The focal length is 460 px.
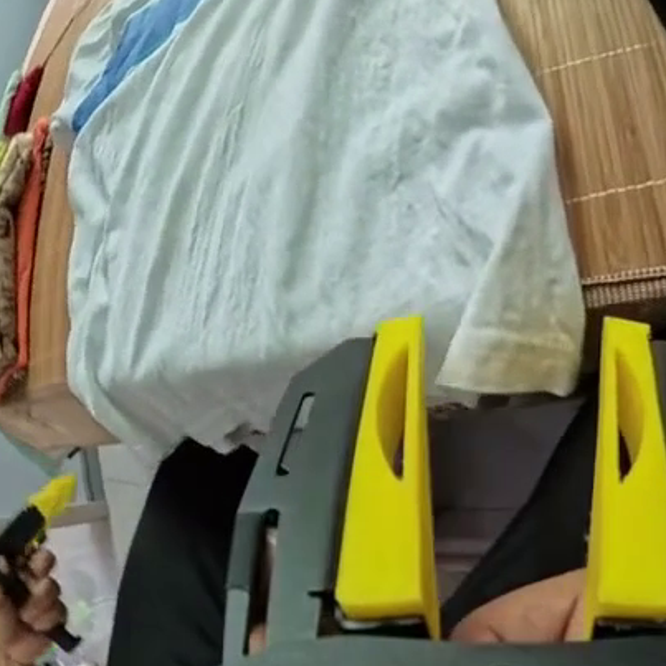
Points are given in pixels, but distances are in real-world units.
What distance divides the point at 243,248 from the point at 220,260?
0.026m

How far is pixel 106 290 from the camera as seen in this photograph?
0.415 m

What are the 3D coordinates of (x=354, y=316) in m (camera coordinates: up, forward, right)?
(0.008, 0.227, 0.010)

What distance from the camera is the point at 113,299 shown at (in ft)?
1.320

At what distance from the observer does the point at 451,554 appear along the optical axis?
0.643 metres

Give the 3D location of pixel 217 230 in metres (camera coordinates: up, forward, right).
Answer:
(0.066, 0.310, -0.079)

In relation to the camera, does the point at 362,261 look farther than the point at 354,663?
Yes

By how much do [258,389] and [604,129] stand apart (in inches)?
9.58

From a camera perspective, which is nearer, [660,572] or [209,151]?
[660,572]

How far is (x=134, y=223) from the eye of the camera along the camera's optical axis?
1.272 ft

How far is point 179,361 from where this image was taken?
32.9cm

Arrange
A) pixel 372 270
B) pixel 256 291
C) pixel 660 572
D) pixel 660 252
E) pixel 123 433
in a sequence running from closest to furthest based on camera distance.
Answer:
1. pixel 660 572
2. pixel 660 252
3. pixel 372 270
4. pixel 256 291
5. pixel 123 433

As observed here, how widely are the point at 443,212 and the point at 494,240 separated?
1.22 inches

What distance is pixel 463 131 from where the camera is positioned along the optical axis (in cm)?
19.7

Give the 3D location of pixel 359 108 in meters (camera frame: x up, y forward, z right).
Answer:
(0.121, 0.239, 0.008)

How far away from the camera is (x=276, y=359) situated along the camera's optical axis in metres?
0.264

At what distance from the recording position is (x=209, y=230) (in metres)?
0.318

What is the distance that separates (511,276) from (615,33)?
12.7 cm

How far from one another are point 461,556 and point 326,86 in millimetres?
638

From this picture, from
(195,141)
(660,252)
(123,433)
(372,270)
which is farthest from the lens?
(123,433)

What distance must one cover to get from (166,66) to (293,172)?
0.864 ft

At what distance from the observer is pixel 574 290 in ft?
0.507

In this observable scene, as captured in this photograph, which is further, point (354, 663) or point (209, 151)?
point (209, 151)
